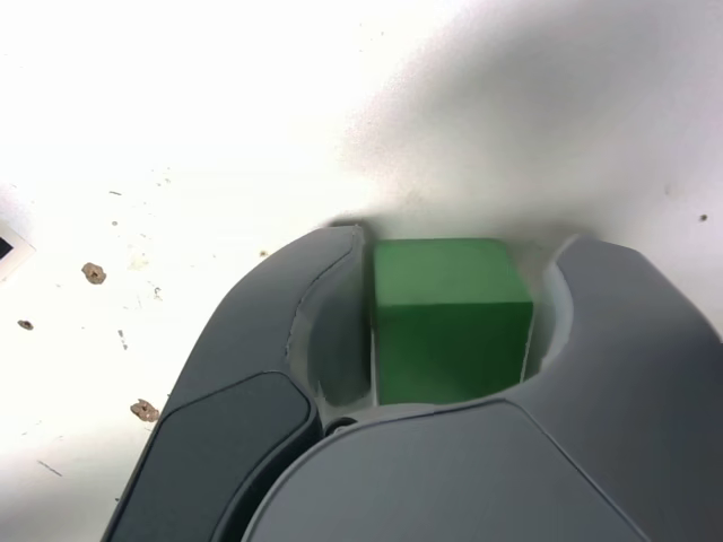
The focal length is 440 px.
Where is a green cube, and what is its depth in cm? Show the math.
Pixel: (453, 298)
Edges: (376, 323), (531, 319)
Size in the image = √((531 − 376)² + (323 − 319)²) = 155 px
Real size ≈ 3.9 cm
Distance = focal length × real size ÷ size in the image = 440 × 3.9 ÷ 155 = 11.1 cm
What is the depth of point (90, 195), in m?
0.138
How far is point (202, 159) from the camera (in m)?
0.133
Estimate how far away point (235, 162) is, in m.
0.133
